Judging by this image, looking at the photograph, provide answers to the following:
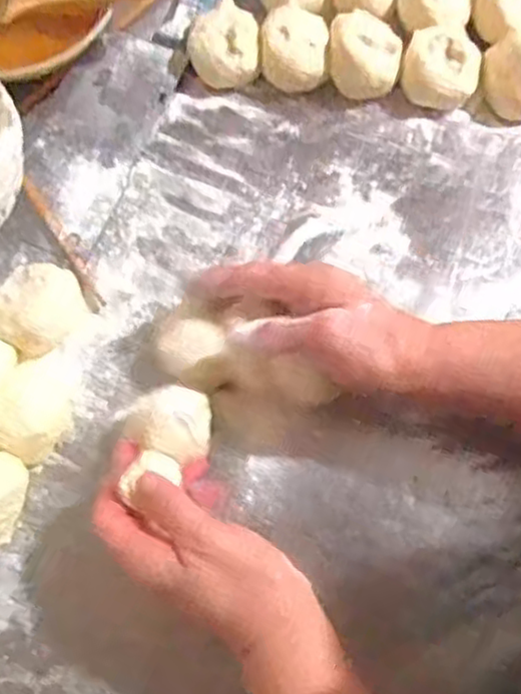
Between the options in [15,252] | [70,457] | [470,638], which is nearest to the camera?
[470,638]

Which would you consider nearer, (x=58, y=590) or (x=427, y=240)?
(x=58, y=590)

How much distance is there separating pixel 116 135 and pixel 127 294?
0.12 meters

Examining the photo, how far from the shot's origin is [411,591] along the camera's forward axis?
0.42 meters

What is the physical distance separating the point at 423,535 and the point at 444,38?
0.34m

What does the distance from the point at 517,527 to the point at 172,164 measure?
335mm

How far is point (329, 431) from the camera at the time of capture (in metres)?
0.44

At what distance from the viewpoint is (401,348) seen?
378 millimetres

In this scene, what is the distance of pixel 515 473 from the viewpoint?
428 millimetres

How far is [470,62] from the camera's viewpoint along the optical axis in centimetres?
50.8

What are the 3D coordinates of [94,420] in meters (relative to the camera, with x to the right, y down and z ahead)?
(-0.107, 0.047, 0.455)

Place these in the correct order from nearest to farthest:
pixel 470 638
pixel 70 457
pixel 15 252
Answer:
pixel 470 638, pixel 70 457, pixel 15 252

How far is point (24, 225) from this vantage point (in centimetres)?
50.4

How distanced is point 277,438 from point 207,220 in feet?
0.53

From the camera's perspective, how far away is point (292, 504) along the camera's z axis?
433mm

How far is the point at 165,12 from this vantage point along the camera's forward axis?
0.56 meters

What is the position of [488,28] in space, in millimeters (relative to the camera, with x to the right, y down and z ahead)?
(163, -227, 526)

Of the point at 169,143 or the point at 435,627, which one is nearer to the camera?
the point at 435,627

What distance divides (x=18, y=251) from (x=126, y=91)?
0.14 meters

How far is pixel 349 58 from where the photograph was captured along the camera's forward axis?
1.675ft

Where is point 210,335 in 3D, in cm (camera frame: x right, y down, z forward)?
(-3.0, -0.6, 43.3)

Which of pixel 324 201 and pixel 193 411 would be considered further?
pixel 324 201

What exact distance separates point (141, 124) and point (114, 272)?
4.53 inches
